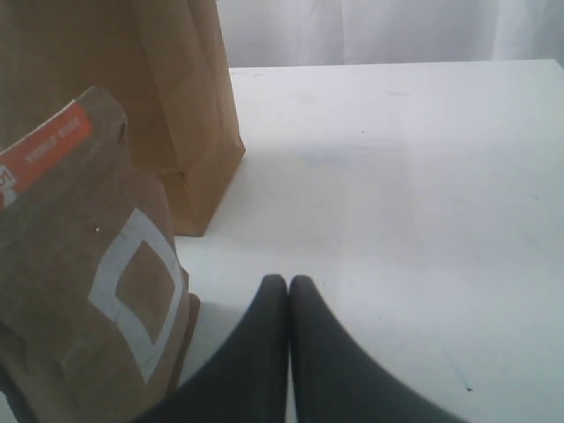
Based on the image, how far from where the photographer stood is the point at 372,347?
28.6 cm

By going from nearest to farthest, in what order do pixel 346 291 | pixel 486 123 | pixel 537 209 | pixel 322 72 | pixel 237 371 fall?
1. pixel 237 371
2. pixel 346 291
3. pixel 537 209
4. pixel 486 123
5. pixel 322 72

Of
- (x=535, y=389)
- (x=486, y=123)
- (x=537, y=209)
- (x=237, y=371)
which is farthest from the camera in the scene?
(x=486, y=123)

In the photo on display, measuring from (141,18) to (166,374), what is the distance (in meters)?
0.216

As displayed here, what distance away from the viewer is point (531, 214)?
376 millimetres

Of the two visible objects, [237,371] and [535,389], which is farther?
[535,389]

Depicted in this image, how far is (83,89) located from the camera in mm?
299

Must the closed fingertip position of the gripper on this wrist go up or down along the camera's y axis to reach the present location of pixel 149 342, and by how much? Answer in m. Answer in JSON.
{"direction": "down", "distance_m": 0.045}

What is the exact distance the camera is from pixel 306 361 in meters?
0.077

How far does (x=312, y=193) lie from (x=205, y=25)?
0.179m

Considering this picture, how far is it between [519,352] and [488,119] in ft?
1.034

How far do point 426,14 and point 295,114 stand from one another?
0.311 meters

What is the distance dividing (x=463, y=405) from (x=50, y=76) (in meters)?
0.330

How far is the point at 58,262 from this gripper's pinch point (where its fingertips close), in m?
0.112

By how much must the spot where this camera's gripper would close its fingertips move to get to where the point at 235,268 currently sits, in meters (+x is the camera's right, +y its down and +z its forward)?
(-0.038, 0.028, 0.233)

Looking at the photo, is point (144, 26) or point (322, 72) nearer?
point (144, 26)

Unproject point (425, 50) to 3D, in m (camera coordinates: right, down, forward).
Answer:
(0.241, -0.238, 0.732)

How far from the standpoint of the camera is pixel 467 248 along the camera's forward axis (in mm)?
350

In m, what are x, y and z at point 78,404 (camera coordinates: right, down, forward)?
(-0.084, 0.088, 0.183)

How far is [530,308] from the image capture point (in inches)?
11.82

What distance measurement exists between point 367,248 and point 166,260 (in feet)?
0.562

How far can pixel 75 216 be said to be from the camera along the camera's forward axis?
0.195 meters

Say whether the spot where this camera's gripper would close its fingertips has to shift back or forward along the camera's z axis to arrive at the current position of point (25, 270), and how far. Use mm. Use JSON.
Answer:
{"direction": "forward", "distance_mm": 45}

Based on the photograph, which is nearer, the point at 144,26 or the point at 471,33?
the point at 144,26

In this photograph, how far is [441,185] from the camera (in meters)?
0.419

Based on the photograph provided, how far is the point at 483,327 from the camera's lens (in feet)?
0.957

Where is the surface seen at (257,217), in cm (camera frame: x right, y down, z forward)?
(-2.2, 2.3, 40.2)
